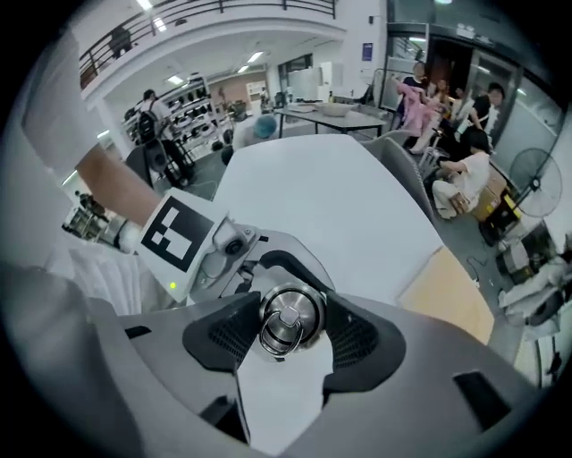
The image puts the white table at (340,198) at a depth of 14.0 inches.
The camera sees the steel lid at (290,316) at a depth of 3.3 inches.
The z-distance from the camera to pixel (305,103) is 46.4 inches.
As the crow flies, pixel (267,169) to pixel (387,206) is 16.4 inches.
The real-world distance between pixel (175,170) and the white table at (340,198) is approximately 111.4 inches.
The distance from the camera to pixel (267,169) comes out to 18.7 inches.
